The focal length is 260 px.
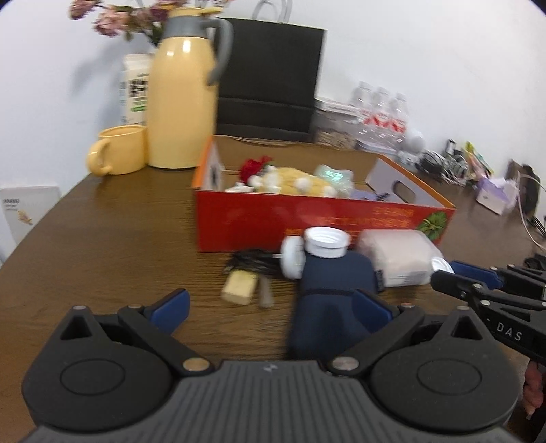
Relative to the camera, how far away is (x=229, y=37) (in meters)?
0.329

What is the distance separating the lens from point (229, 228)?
0.239 metres

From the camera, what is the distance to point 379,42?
54.0cm

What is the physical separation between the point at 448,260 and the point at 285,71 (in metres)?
0.491

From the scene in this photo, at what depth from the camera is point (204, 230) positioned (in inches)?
9.32

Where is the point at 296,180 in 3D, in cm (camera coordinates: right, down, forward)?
(2.5, -4.9, 26.1)

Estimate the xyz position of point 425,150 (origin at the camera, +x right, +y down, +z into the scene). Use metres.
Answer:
(0.506, -0.256, 0.700)

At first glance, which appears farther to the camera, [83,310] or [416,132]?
[416,132]

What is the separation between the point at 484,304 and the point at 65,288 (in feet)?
1.107

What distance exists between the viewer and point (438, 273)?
0.577ft

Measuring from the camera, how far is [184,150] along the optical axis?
0.422 m

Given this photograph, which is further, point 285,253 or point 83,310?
point 285,253

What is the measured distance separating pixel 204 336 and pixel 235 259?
7.5 centimetres

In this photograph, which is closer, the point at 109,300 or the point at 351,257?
the point at 109,300

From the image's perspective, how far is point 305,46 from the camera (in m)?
0.457

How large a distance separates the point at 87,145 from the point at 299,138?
63.4 cm

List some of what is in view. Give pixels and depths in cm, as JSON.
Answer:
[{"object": "navy pouch", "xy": [333, 293], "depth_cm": 18.7}, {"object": "white jar", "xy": [326, 242], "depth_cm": 22.3}, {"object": "brown table", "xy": [119, 239], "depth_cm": 25.3}, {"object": "small yellow block", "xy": [240, 288], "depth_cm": 20.4}, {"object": "frosted plastic box", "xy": [399, 256], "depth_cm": 22.7}, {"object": "red cardboard box", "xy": [307, 222], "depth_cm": 24.7}]

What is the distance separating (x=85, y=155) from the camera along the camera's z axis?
2.030 feet
